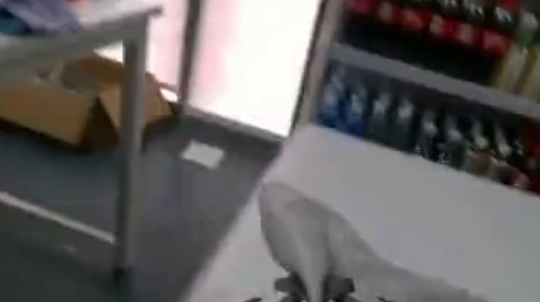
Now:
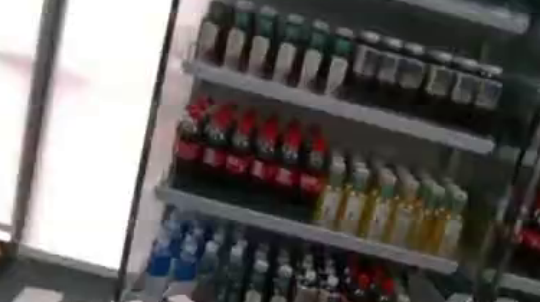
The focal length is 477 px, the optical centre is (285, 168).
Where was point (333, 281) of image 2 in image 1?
[505, 149]
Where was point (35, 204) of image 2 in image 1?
[197, 67]
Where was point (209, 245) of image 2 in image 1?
[377, 104]
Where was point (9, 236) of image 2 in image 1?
[176, 97]
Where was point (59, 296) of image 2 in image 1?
[222, 152]
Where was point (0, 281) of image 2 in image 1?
[170, 135]
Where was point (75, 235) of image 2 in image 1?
[233, 97]
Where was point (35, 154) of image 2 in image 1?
[197, 17]
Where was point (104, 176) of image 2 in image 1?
[261, 39]
